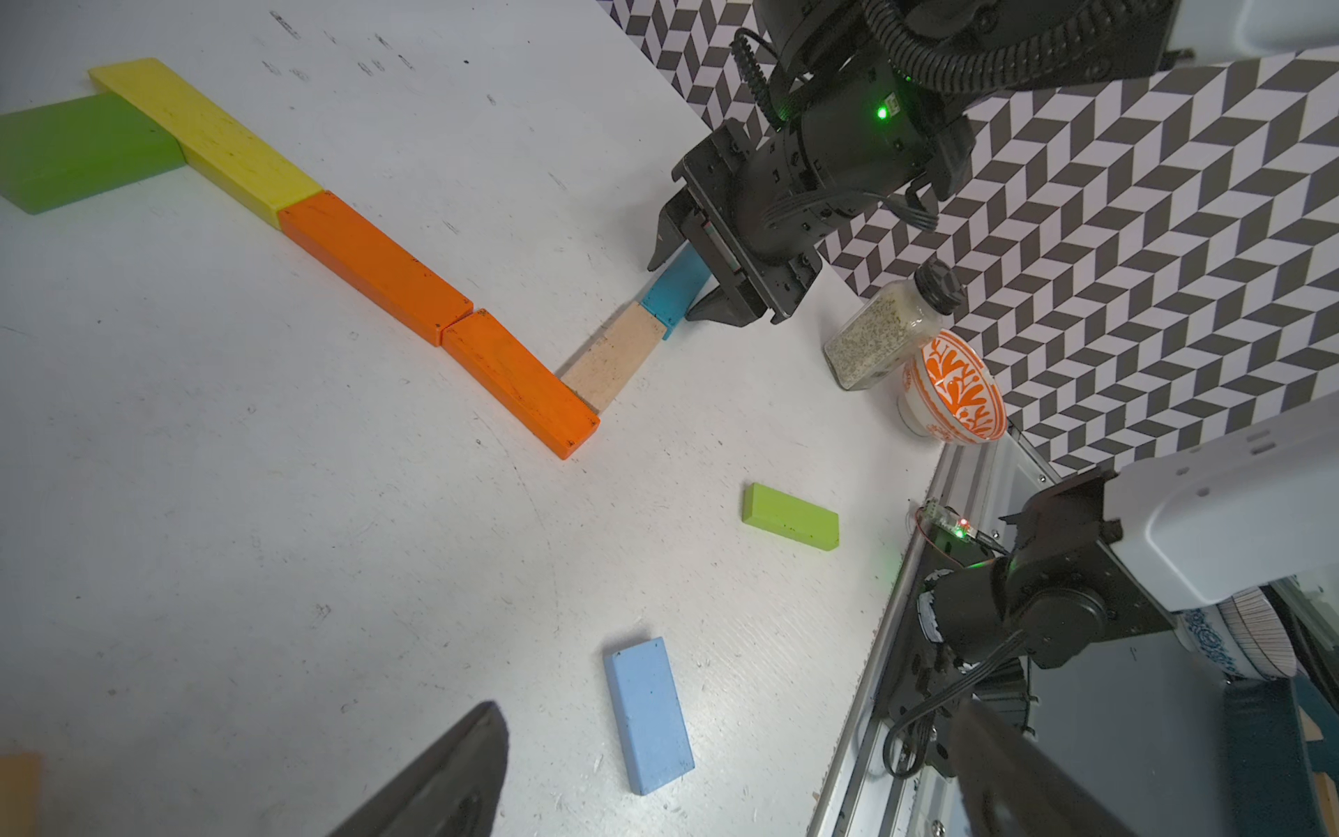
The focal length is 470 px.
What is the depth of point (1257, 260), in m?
0.394
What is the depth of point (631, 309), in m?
0.328
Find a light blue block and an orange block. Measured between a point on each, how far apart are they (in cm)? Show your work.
Light blue block: pixel (653, 734), depth ≈ 22.2 cm
Orange block: pixel (318, 222), depth ≈ 23.6 cm
Gap in the image plane ≈ 28.9 cm
Depth gap = 23.6 - 22.2 = 1.4 cm
Total distance = √(gap in the image plane² + depth gap²) = √(28.9² + 1.4²) = 28.9 cm
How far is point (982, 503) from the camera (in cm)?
45.6
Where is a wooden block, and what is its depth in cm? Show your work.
Pixel: (230, 155)
Edges: (185, 156), (221, 110)
Size in pixels = √((221 - 185)² + (156 - 110)²) = 58 px
Actual size ≈ 2.9 cm
Distance = focal length · actual size / size in pixels = 470 · 2.9 / 58 = 23.5 cm
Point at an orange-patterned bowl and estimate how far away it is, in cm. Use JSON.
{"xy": [969, 399], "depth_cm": 45.8}
